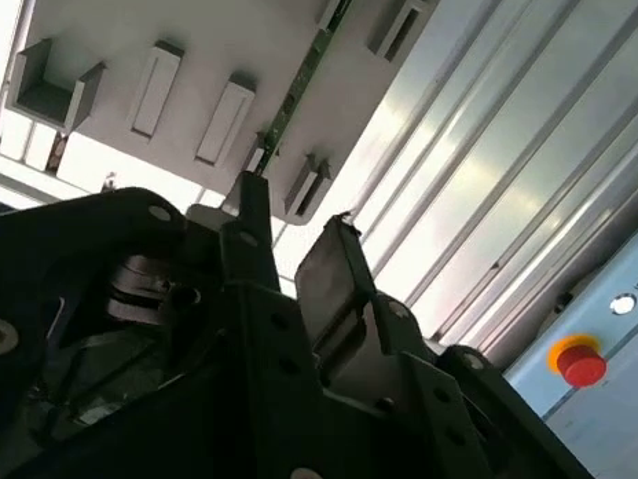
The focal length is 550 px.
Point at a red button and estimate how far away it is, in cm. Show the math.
Pixel: (582, 365)
Endpoints: (565, 350), (596, 382)
Span in the image = sqrt((596 - 565)^2 + (382 - 350)^2) = 45 px
Real span: about 3.0 cm
Depth = focal length * real span / span in the image = 550 * 3.0 / 45 = 36.7 cm
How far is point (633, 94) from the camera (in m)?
0.34
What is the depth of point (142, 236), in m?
0.10
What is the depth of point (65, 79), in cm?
33.0
